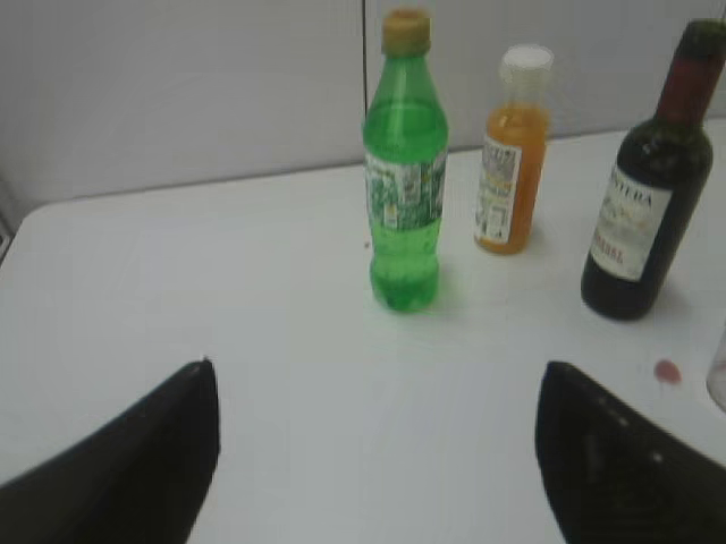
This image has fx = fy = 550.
**Question:** how much further forward from the jaw tips to the bottle at (661, 169)
Report lengths in cm.
**Answer:** Approximately 27.1 centimetres

**Question:** The bottle at (661, 169) is on the left or the right of the end effector?
**Answer:** Right

**Question:** Check whether the white label at (633, 206) sits less than 18 centimetres away from the jaw tips. Write 1 for yes and 0 for no.
**Answer:** 0

